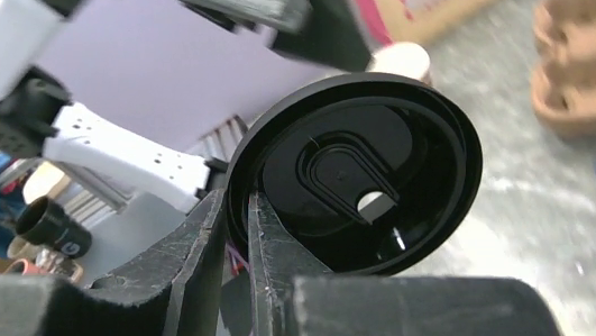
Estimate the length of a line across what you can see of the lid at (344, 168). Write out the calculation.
Real size ≈ 8.3 cm
Edge pixels: (239, 147), (474, 195)
Size in the image = √((474 − 239)² + (195 − 147)²) = 240 px
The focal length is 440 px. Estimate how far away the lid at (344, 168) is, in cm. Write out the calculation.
Depth = focal length × real size ÷ size in the image = 440 × 8.3 ÷ 240 = 15.2 cm
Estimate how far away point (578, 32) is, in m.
0.568
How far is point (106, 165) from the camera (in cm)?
53.8
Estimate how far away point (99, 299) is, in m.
0.043
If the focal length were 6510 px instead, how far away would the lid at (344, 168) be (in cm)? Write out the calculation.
Depth = focal length × real size ÷ size in the image = 6510 × 8.3 ÷ 240 = 225.1 cm
